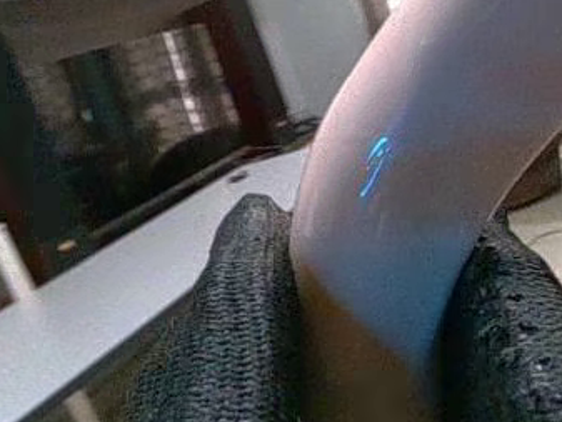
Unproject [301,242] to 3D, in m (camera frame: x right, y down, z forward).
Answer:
(0.002, 0.004, 0.082)

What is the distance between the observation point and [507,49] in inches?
2.58

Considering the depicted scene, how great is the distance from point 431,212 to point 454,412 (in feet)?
0.07

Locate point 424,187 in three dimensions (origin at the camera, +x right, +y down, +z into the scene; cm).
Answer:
(1.5, -0.2, 7.0)

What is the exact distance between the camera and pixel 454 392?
70mm

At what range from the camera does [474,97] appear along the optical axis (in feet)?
0.22

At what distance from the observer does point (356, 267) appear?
74mm

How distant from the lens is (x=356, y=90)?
2.98 inches

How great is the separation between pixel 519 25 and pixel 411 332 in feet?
0.11

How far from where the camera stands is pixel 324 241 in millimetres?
78

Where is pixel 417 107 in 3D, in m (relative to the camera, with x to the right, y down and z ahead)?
(0.014, -0.011, 0.068)

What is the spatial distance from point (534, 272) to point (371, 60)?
30 millimetres

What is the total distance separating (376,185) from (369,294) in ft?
0.04

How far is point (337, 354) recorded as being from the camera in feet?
0.26

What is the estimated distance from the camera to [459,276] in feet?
0.23

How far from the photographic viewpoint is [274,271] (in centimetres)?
8.1

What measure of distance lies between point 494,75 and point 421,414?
0.128 ft

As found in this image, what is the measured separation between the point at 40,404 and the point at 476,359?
0.96 m
